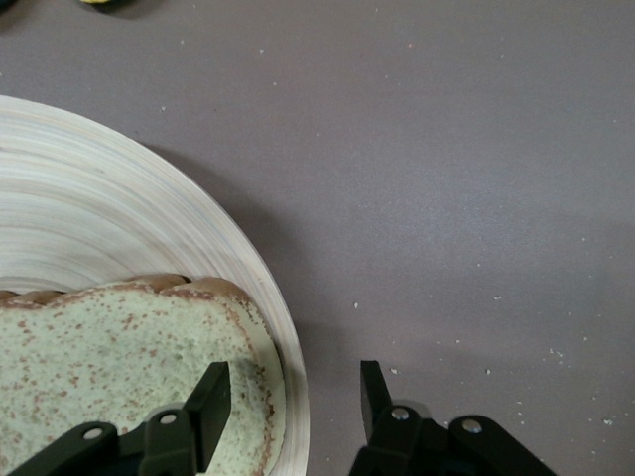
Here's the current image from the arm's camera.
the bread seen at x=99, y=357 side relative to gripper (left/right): Left.
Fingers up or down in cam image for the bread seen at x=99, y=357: Up.
